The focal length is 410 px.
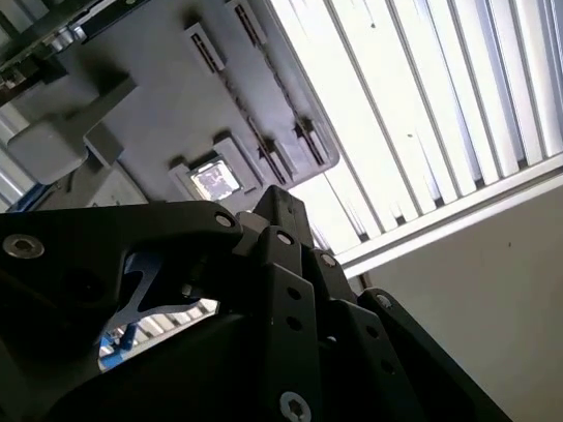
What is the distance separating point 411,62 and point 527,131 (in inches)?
5.07

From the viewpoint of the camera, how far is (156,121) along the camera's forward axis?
0.339 m

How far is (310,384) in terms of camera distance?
6.8 cm

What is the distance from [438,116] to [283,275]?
1.021 ft

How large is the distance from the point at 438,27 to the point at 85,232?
0.323 meters

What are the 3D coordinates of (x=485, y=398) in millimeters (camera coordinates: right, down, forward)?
(44, 41, 88)

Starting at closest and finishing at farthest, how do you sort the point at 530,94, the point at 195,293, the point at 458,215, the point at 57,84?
the point at 195,293 → the point at 57,84 → the point at 530,94 → the point at 458,215

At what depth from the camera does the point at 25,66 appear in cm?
26.7

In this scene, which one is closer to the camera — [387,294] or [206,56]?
[387,294]

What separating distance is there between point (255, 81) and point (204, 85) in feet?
0.133

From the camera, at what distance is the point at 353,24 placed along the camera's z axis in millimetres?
316

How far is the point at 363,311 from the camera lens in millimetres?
98

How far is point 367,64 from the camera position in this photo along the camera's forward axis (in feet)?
1.090

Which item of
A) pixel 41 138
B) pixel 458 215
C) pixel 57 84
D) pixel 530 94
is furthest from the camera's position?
pixel 458 215

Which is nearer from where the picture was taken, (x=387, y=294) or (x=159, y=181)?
(x=387, y=294)

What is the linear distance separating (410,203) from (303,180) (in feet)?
0.361

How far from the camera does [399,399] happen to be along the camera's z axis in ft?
0.237

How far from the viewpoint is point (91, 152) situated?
0.321 meters

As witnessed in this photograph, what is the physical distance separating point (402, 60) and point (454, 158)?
0.106 meters

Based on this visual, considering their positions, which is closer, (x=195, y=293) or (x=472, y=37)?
(x=195, y=293)

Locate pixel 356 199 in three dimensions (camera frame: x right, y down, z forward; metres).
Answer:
(0.071, -0.011, 0.396)

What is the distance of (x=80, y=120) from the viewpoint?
0.226 m

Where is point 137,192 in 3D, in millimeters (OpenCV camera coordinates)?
(-128, -16, 358)
